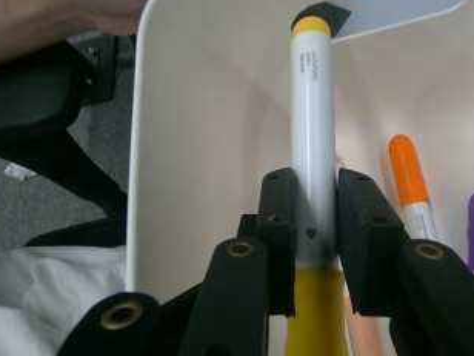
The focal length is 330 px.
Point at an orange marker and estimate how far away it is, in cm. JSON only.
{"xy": [410, 181], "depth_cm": 19.7}
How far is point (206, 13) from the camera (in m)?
0.13
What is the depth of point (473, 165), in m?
0.20
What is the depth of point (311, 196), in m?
0.10
